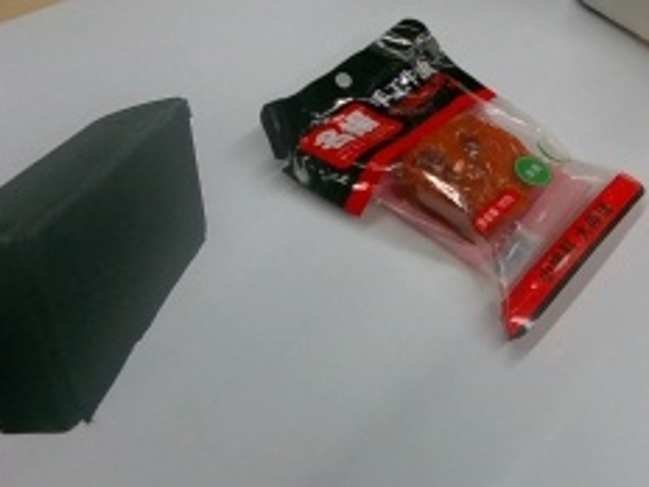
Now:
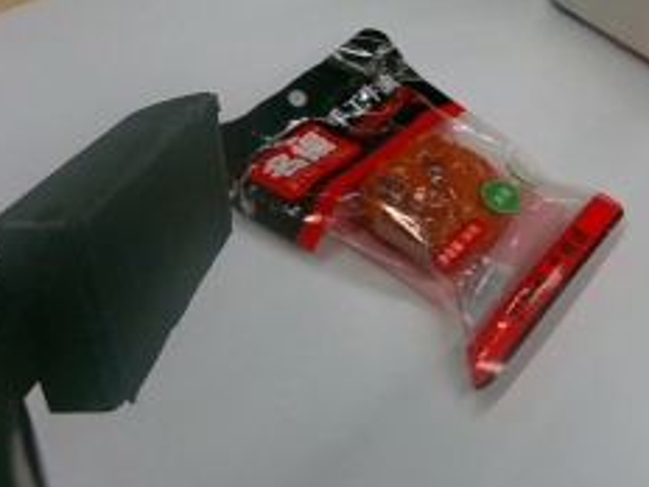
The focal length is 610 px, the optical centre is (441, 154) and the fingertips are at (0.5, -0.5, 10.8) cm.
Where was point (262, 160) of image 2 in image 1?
[313, 134]
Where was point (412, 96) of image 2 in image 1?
[448, 81]
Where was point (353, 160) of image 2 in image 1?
[396, 136]
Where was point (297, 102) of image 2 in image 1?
[343, 83]
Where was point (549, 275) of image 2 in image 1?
[577, 243]
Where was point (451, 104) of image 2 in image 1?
[484, 90]
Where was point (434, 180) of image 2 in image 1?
[472, 155]
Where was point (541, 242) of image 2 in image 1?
[568, 214]
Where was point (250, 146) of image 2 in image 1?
[301, 122]
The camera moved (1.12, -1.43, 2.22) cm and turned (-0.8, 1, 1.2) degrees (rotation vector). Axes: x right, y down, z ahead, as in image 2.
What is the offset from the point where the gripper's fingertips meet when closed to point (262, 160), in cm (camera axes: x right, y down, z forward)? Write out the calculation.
Match in image 1: (313, 134)
Lens distortion: small
Corrected for the turn = (313, 134) rotated by (0.8, -1, -1.2) degrees = (301, 128)
Parallax in x = 301 − 262 = 39 px
Pixels from centre = 301 − 441 = -140 px
Depth = (focal length × move right − pixels from centre × move ahead) / parallax = (610 × 1.12 − (-140) × 2.22) / 39 = (683.2 − (-310.8)) / 39 = 994 / 39 = 25.5 cm
Right of the camera = (x − centre x) × depth / focal length = (262 − 441) × 25.5 / 610 = -7.5 cm
Down from the camera = (y − centre y) × depth / focal length = (160 − 154) × 25.5 / 610 = 0.3 cm
From the fingertips = (right, down, depth) − fingertips = (-7.5, 0.3, 25.5) − (0.5, -0.5, 10.8) = (-8.0, 0.8, 14.7) cm
Is that point where the fingertips would close? no
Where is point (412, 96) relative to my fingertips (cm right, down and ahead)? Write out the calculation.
Match in image 1: (448, 81)
Lens distortion: small
Corrected for the turn = (448, 81) rotated by (0.8, -1, -1.2) degrees = (436, 72)
Parallax in x = 436 − 412 = 24 px
Pixels from centre = 436 − 441 = -5 px
Depth = (focal length × move right − pixels from centre × move ahead) / parallax = (610 × 1.12 − (-5) × 2.22) / 24 = (683.2 − (-11.1)) / 24 = 694.3 / 24 = 28.9 cm
Right of the camera = (x − centre x) × depth / focal length = (412 − 441) × 28.9 / 610 = -1.4 cm
Down from the camera = (y − centre y) × depth / focal length = (96 − 154) × 28.9 / 610 = -2.7 cm
From the fingertips = (right, down, depth) − fingertips = (-1.4, -2.7, 28.9) − (0.5, -0.5, 10.8) = (-1.9, -2.2, 18.1) cm
Is that point where the fingertips would close? no
